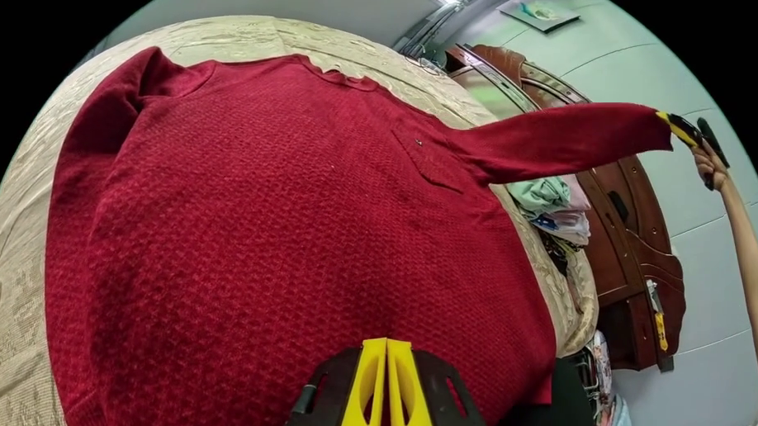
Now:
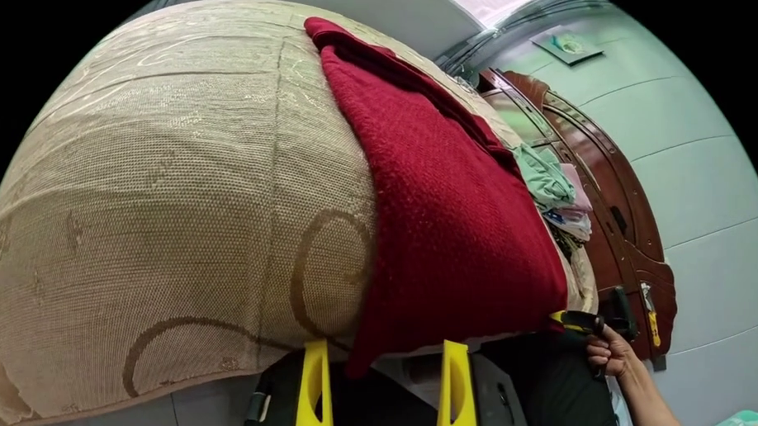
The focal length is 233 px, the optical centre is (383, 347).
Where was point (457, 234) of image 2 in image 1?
out of view
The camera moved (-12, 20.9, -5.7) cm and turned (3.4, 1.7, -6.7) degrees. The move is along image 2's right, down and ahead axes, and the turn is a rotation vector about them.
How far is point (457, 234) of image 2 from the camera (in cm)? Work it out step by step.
Same point in image 1: out of view, so can't triangulate
Depth ≈ 17.2 cm
